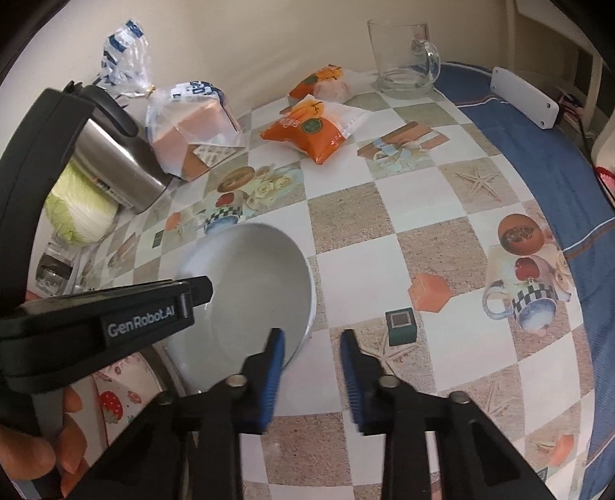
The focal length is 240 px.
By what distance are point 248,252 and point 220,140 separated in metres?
0.198

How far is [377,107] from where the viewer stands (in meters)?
0.273

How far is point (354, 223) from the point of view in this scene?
0.661 ft

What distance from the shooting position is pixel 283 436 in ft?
0.454

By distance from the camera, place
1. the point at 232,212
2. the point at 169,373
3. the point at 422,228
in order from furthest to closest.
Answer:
the point at 232,212 → the point at 422,228 → the point at 169,373

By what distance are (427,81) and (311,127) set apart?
178mm

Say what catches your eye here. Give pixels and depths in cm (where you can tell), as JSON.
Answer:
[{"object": "round white bowl", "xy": [250, 286], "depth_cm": 17.2}, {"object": "floral plate", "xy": [116, 400]}]

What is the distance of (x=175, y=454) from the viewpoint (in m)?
0.038

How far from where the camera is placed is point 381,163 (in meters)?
0.223

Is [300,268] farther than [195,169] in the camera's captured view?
No

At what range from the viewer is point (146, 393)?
15.9 centimetres

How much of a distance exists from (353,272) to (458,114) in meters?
0.253

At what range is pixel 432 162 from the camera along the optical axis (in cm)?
20.5

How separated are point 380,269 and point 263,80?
1.239 feet

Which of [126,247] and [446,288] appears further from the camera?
[126,247]

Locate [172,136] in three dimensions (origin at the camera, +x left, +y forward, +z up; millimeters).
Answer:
(167, 243, 144)

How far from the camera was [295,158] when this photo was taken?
0.266m

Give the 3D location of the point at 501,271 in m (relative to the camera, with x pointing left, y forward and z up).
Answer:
(-0.149, 0.141, -0.012)
